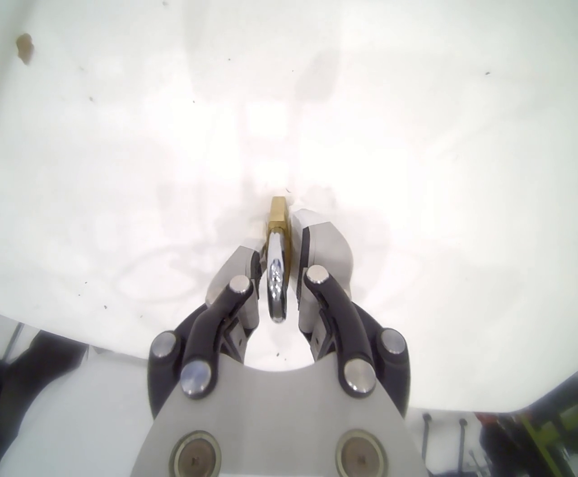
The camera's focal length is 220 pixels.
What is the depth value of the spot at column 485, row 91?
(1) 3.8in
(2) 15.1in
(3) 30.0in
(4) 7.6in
1
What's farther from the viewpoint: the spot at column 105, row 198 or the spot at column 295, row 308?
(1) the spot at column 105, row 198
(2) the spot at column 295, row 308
2
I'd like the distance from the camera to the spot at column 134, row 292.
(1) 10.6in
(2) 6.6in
2
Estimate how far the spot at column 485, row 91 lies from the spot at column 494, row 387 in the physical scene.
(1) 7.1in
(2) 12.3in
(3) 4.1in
2
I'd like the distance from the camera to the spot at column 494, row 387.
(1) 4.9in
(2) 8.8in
2
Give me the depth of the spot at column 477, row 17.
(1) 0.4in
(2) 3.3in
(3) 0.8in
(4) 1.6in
2
